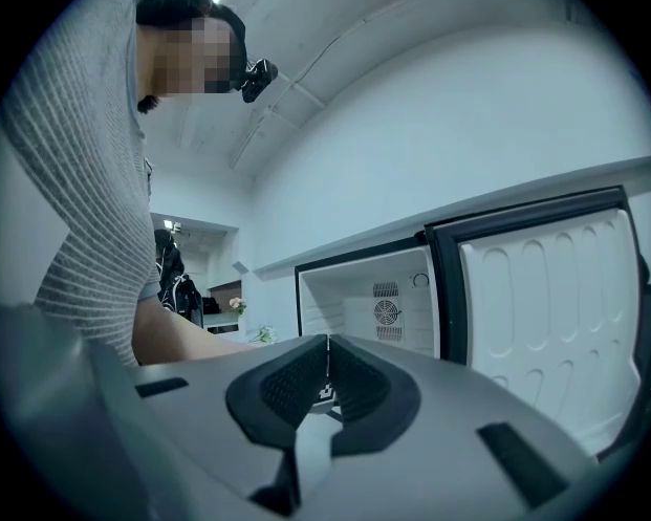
camera range to the fridge located at 375,292: 54.0 cm
camera depth of point 449,241: 18.6 cm
point-to-point distance the fridge located at 375,292–point 449,241: 38.1 cm
farther from lens, point 387,257 or point 340,242: point 340,242
Distance (point 387,257, point 363,326): 35.6 cm
nearer item, point 363,326 vs point 429,126: point 363,326
